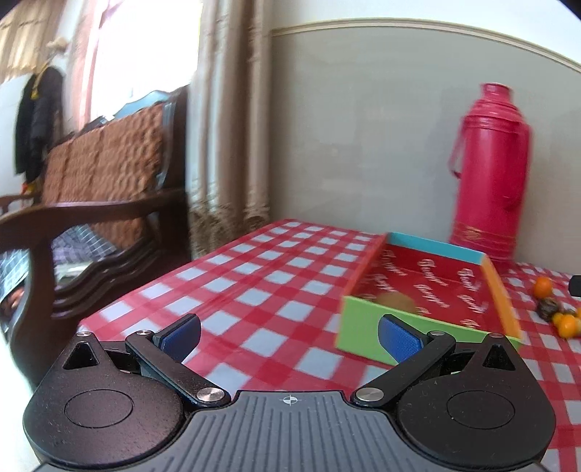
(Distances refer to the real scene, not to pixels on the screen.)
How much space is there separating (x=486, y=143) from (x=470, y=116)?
2.46 inches

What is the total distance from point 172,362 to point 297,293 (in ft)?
0.871

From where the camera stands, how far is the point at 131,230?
70.1 cm

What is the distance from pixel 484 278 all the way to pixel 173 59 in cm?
127.8

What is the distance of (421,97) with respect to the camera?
0.488 metres

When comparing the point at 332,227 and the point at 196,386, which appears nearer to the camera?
the point at 196,386

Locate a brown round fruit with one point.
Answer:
(395, 301)

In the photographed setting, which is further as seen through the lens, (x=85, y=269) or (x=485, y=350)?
(x=85, y=269)

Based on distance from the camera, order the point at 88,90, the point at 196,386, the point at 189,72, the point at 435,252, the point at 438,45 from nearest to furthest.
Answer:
the point at 196,386 → the point at 435,252 → the point at 438,45 → the point at 189,72 → the point at 88,90

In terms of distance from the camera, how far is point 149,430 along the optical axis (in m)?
0.044

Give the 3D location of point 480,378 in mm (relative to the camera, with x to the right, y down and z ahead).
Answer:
(56, 37, 58)

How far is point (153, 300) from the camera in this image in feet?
0.953

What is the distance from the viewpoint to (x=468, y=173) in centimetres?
40.0

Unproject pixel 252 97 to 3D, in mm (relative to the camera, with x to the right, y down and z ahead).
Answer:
(-93, -375, 585)

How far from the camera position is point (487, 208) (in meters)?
0.375

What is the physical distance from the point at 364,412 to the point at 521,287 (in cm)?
49.3

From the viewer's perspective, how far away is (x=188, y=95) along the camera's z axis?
63.9 cm

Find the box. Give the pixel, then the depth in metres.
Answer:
[363,330], 0.216 metres

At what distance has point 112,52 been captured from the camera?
101.2 cm
